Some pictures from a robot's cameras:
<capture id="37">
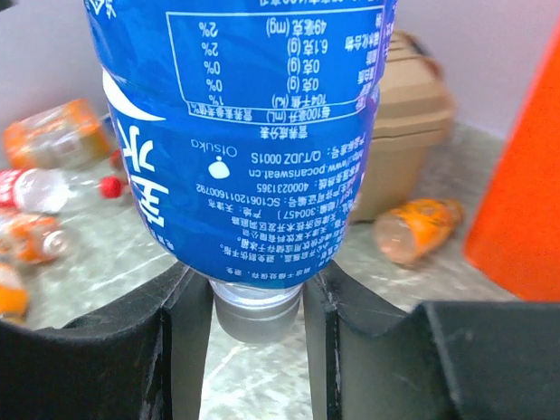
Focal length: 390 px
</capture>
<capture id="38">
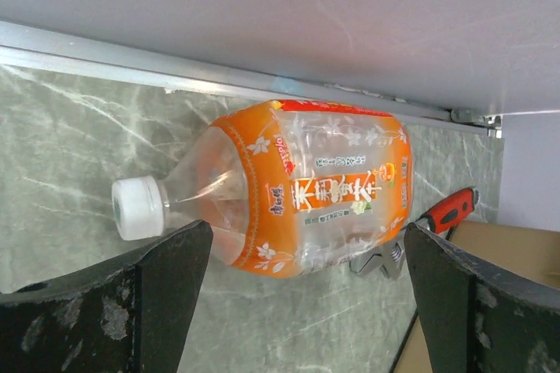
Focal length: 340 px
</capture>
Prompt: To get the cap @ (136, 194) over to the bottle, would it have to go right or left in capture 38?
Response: right

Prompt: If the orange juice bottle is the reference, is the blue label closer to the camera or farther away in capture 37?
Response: closer

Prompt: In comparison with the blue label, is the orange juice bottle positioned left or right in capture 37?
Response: right

